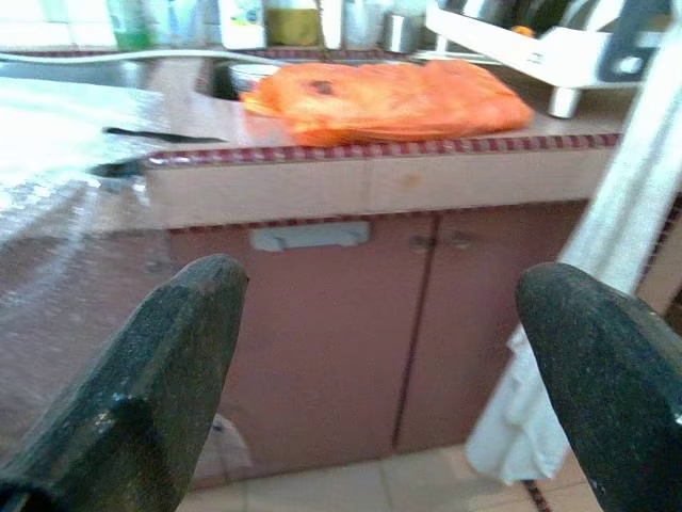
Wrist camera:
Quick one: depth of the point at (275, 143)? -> 41.6 cm
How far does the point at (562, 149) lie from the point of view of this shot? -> 45.8 cm
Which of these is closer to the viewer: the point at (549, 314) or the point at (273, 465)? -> the point at (549, 314)
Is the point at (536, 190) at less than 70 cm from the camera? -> yes
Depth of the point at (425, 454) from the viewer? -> 92.1 cm
